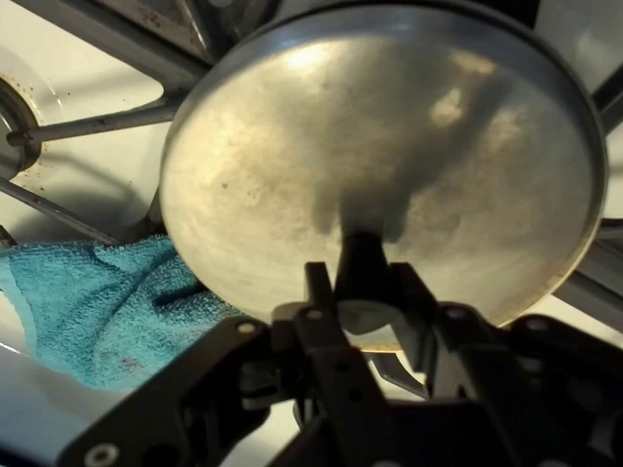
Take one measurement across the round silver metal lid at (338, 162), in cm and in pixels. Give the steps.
True span ≈ 13.8 cm
Opposite edges: (163, 159), (606, 167)
Span in the image = √((606 - 163)² + (167 - 159)²) = 443 px
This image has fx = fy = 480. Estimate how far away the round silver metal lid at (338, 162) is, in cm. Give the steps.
Depth = focal length · true span / span in the image = 480 · 13.8 / 443 = 15.0 cm
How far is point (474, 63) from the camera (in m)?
0.124
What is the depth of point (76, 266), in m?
0.273
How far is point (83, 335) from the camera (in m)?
0.290
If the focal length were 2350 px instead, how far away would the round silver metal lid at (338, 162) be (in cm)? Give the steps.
Depth = focal length · true span / span in the image = 2350 · 13.8 / 443 = 73.2 cm
